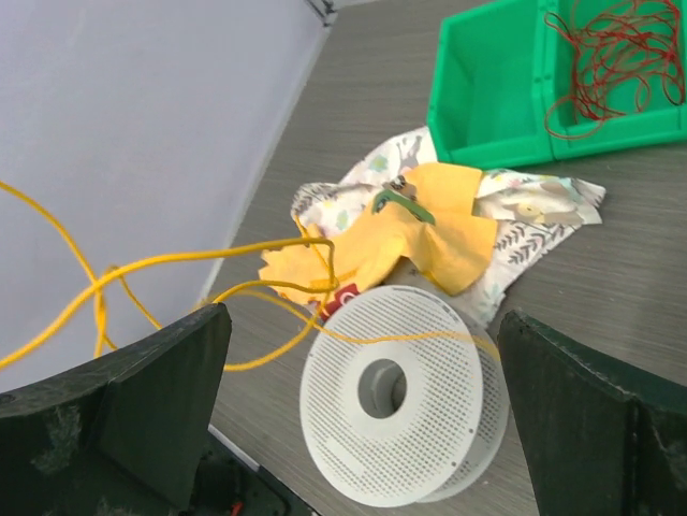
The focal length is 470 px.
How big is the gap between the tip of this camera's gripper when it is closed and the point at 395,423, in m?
0.291

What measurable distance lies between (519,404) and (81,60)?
0.729 metres

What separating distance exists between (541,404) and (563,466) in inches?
0.60

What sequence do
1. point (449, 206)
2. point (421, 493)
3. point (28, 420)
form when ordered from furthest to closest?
point (449, 206) → point (421, 493) → point (28, 420)

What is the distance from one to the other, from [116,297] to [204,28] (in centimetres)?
44.9

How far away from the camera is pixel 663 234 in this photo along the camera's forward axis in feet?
1.272

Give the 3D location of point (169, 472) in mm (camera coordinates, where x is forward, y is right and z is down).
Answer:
(110, -41, 50)

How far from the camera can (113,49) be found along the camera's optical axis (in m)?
0.672

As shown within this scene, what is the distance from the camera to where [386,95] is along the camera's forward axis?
0.669m

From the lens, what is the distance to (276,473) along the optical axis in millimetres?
554

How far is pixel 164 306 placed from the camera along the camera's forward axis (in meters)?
0.811

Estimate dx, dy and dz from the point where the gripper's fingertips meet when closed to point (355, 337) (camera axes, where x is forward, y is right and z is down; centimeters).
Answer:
(31.9, 0.7, 6.0)

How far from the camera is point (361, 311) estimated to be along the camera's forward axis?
47.5 cm

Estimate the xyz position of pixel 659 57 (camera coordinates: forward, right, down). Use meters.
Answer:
(0.437, 0.312, -0.198)

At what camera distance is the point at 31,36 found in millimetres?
607

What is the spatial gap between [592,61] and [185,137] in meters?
0.597

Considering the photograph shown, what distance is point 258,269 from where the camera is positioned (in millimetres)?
708

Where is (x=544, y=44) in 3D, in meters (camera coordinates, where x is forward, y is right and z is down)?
(0.437, 0.195, -0.206)

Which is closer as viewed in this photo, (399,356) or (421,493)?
(421,493)

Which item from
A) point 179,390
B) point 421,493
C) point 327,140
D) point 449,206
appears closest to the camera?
point 179,390

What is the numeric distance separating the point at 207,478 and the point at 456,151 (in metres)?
0.463

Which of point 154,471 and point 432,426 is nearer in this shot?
point 154,471

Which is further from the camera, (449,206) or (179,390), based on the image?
(449,206)

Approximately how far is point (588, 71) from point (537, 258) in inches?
8.33

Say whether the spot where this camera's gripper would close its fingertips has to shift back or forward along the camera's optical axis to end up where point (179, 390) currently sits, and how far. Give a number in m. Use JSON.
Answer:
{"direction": "back", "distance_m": 0.033}

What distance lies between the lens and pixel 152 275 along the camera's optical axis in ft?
2.569

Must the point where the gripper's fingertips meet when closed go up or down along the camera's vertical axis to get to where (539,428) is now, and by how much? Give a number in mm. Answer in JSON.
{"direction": "down", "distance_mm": 23}
